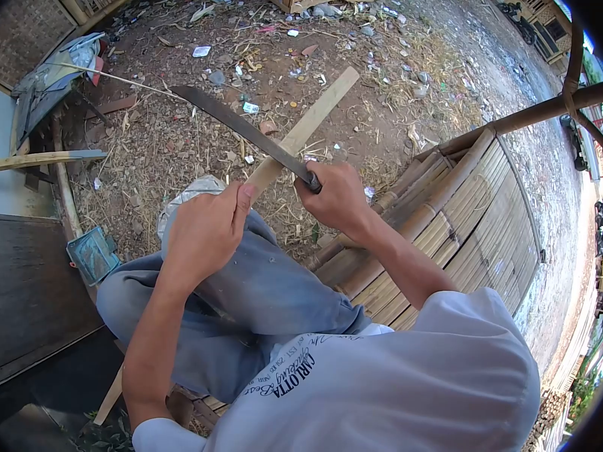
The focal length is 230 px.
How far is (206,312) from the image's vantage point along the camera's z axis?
0.368 meters

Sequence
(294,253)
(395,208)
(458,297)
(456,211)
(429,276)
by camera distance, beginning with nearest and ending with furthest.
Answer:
(458,297)
(429,276)
(456,211)
(395,208)
(294,253)

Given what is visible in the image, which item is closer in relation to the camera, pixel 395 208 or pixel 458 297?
pixel 458 297

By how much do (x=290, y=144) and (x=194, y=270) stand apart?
6.91 inches

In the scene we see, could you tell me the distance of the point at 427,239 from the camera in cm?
60.0

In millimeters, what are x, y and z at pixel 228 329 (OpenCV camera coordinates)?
(-118, 172, 343)

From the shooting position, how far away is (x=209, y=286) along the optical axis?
10.19 inches

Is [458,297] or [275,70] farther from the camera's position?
[275,70]

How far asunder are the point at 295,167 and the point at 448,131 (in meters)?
1.681

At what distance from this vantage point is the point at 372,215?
30.6 centimetres

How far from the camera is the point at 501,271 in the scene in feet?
2.130

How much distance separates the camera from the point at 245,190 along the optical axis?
242mm

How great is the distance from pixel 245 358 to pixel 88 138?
5.631 ft

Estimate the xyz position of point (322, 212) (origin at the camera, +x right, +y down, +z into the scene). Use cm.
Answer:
(2.6, -1.7, 28.7)

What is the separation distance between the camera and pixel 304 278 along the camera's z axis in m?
0.341

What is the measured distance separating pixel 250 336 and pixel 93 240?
128.1cm

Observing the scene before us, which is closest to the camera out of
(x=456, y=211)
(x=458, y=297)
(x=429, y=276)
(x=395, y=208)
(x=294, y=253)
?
(x=458, y=297)

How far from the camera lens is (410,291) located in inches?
12.62

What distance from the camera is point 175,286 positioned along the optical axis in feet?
0.638

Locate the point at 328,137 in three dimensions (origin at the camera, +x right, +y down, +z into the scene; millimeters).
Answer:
(157, -504, 1247)

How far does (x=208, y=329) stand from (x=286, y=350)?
0.126 metres

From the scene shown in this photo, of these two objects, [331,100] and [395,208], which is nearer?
[331,100]

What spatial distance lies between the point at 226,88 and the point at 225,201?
4.216 ft
